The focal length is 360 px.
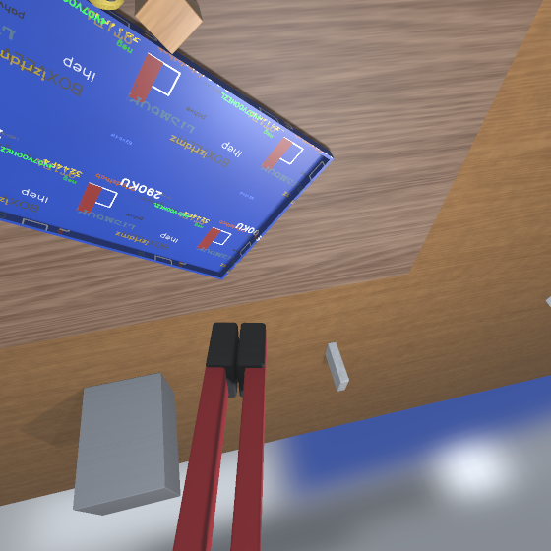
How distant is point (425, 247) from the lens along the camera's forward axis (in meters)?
1.755

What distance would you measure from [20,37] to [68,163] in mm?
81

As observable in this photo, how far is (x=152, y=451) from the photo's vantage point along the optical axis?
192.7 centimetres

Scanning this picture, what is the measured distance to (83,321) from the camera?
0.420 metres

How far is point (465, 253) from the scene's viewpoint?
6.168 ft

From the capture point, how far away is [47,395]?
2.104 metres

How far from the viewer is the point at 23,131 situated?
0.238 metres

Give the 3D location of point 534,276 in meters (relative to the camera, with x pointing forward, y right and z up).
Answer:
(2.286, 1.628, -0.009)

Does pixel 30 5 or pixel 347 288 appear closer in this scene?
pixel 30 5

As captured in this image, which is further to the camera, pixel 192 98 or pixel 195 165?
pixel 195 165

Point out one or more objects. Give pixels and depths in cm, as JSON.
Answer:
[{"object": "tray", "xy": [137, 143], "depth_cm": 26.2}, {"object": "cube", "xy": [169, 20], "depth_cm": 19.0}]

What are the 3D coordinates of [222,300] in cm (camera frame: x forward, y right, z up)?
(44.9, -6.5, -3.1)

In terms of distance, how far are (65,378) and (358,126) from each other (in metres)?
2.201

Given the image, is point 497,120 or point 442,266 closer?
point 497,120

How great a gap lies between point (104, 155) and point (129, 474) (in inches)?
80.28

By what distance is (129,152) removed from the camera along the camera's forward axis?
10.46 inches

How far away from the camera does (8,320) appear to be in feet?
1.277

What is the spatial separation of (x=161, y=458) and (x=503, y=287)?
225.8 centimetres
